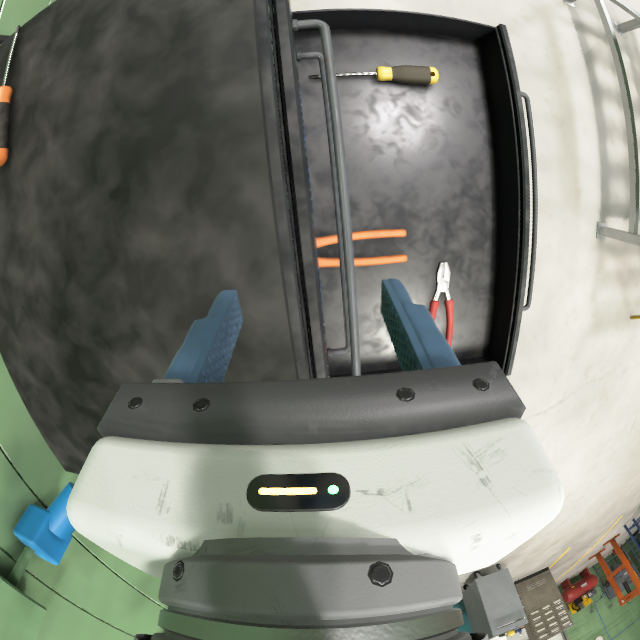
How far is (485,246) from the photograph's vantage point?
0.503m

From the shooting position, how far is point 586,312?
127.5cm

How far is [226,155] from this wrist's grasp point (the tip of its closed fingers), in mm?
149

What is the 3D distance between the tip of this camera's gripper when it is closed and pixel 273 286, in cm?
10.1

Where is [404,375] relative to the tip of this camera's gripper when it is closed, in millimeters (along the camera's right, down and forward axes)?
(27, 25, -87)

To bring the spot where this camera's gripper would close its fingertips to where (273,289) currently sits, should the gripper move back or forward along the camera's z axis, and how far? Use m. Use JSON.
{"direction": "forward", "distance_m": 0.095}

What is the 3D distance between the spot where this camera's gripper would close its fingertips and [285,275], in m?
0.102

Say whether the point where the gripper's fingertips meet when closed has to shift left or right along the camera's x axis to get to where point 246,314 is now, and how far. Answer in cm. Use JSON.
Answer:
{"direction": "left", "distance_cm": 5.9}

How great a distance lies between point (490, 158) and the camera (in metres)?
0.441

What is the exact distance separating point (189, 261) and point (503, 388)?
0.819ft

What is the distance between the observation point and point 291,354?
0.282 m

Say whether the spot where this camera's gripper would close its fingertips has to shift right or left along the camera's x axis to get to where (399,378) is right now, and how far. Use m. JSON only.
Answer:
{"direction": "right", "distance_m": 0.026}

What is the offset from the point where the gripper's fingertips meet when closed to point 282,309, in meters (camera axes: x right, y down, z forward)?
(-0.027, 0.001, 0.102)

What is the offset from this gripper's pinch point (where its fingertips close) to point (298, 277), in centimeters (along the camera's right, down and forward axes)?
(-1.5, -3.0, 12.9)

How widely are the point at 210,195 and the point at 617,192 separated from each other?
1.980 meters

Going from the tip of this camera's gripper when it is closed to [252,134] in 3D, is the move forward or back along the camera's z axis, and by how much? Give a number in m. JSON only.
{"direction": "forward", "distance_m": 0.046}

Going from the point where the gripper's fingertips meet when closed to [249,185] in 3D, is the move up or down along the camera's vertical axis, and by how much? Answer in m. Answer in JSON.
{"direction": "up", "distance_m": 0.097}

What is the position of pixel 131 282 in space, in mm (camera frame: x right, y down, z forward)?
(-178, -35, 252)

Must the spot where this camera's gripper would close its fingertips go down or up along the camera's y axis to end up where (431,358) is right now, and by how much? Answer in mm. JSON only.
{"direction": "down", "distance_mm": 24}

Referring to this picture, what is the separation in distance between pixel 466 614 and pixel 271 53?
5437mm
